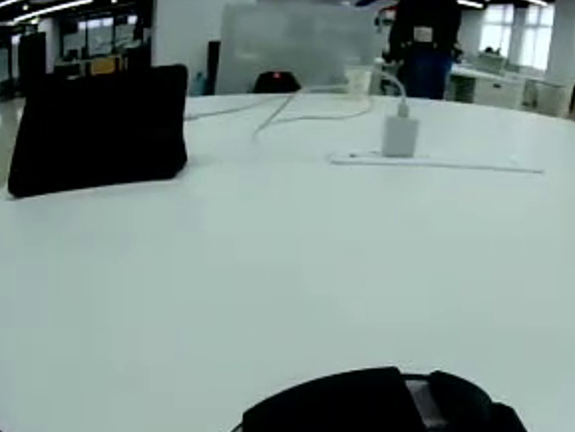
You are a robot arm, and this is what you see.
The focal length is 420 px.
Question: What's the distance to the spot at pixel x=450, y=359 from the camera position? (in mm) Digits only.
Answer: 197

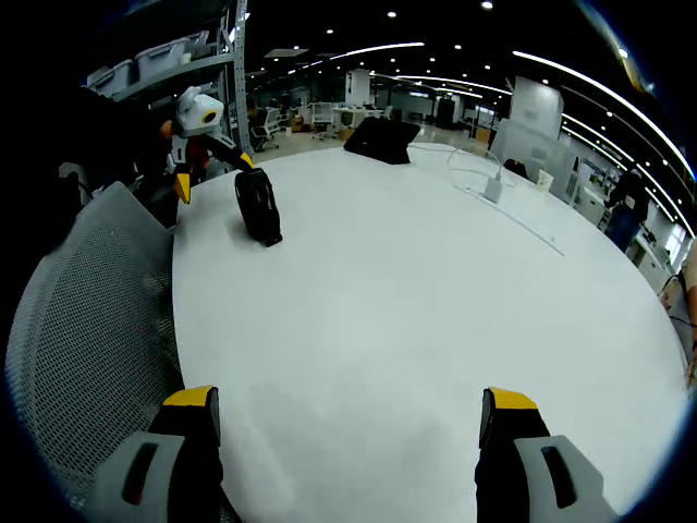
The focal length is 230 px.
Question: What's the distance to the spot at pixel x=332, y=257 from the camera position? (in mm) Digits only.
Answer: 270

